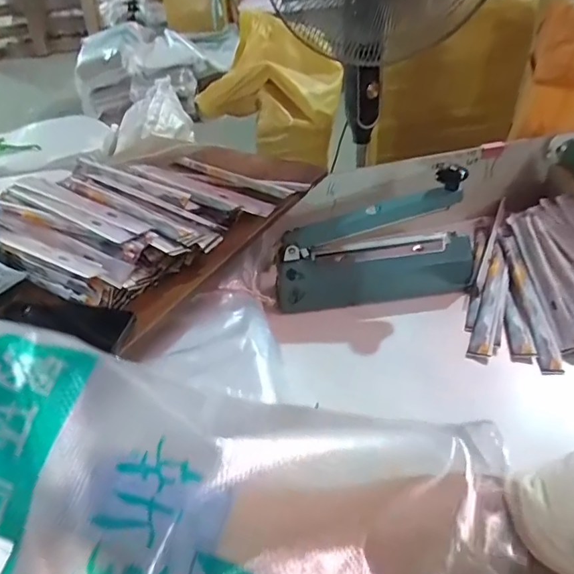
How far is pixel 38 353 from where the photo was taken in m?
0.293

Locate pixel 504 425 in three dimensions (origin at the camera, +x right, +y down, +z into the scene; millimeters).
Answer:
(295, 188, 648)

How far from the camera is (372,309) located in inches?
29.97

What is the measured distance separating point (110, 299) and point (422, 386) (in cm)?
43.3

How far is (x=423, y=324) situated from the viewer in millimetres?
726

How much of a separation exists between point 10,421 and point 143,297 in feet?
1.066

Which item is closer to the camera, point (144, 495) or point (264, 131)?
point (144, 495)

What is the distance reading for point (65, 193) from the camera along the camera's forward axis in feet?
2.270

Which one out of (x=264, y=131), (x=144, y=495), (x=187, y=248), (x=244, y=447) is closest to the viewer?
(x=144, y=495)

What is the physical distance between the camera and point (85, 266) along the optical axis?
551mm

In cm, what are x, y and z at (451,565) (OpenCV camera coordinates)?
(9.1, 15.4, 26.4)

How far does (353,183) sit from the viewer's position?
0.873m

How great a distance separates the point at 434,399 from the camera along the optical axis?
2.202 ft

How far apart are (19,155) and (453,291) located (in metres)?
1.907

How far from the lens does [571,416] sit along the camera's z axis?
24.65 inches

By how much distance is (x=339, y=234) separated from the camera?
2.412 feet

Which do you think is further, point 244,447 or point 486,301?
point 486,301

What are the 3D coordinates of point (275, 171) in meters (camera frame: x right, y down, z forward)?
(-0.021, -0.213, 0.879)

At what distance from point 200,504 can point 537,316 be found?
0.636 m

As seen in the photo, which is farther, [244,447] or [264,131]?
[264,131]

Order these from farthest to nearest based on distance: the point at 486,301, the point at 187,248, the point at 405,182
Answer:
the point at 405,182, the point at 486,301, the point at 187,248

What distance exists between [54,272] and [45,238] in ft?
0.277

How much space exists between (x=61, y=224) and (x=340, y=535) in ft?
1.735
